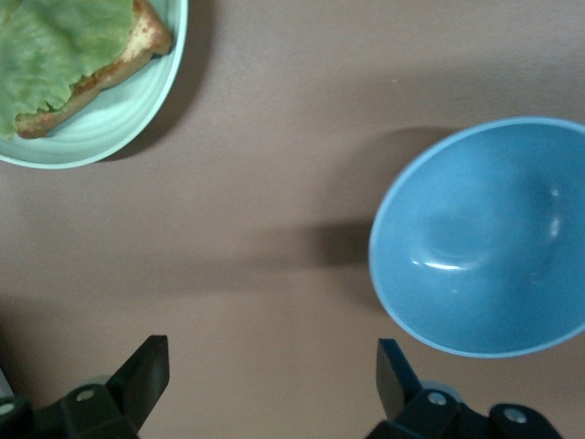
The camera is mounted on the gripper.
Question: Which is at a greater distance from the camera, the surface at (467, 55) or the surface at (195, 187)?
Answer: The surface at (195, 187) sits farther back.

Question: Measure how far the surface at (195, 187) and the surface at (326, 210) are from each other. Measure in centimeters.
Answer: They're about 9.2 centimetres apart.

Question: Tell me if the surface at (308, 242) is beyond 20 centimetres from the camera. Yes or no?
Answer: yes

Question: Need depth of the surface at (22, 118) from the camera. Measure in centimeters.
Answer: That's 20.4 centimetres.

